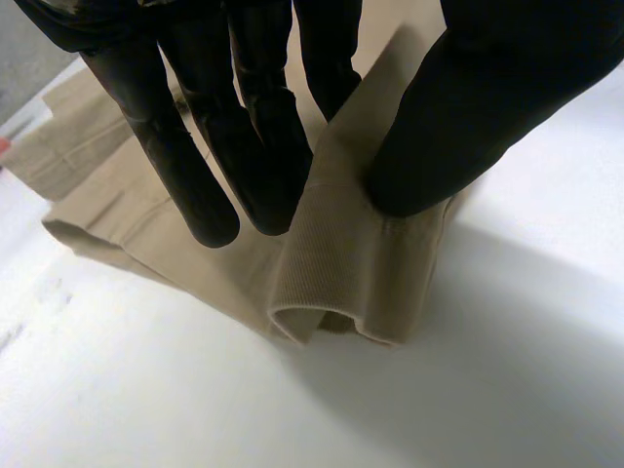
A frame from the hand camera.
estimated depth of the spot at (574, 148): 13.5 centimeters
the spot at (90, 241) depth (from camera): 23.9 centimeters
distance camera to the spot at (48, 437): 16.3 centimeters
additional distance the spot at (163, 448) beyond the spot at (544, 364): 2.6 centimeters
